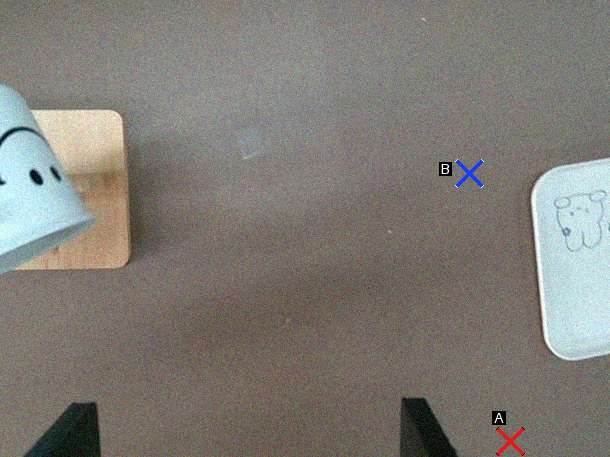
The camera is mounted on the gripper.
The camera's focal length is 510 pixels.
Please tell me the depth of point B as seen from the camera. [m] 0.550 metres
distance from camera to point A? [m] 0.602 metres
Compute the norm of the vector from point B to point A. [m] 0.316 metres
